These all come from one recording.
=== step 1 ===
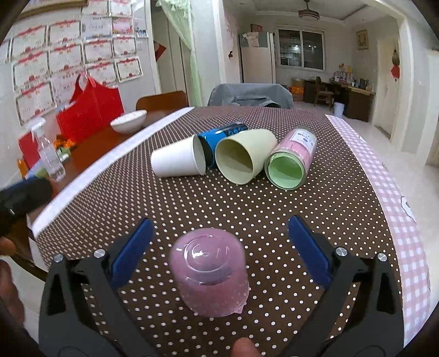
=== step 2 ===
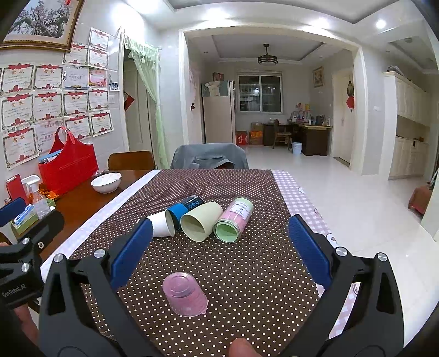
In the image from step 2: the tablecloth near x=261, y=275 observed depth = 0.29 m
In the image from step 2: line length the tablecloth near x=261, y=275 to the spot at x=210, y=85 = 4.02 m
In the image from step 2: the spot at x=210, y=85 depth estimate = 3.64 m
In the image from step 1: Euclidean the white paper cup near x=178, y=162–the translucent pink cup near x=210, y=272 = 0.21 m
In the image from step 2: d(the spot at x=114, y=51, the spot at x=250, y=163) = 2.93 m
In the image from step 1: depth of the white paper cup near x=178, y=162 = 0.28 m
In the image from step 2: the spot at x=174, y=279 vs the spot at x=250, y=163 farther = The spot at x=250, y=163
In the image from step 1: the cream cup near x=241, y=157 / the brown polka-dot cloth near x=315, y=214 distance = 0.16 m
